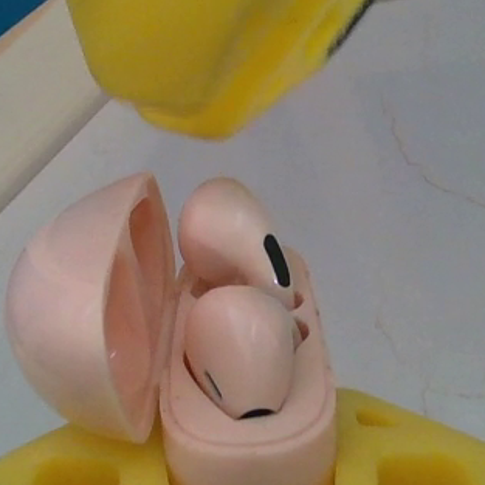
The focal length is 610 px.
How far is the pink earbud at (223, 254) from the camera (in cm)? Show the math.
Real size: about 1.2 cm
Edges: (190, 268), (274, 235)
Apparent size = sqrt((274 - 190)^2 + (268 - 235)^2) = 90 px
Distance from the camera = focal length * real size / apparent size = 610 * 1.2 / 90 = 8.1 cm
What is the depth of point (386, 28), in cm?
60.5
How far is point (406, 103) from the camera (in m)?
0.490
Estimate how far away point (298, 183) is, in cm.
46.5
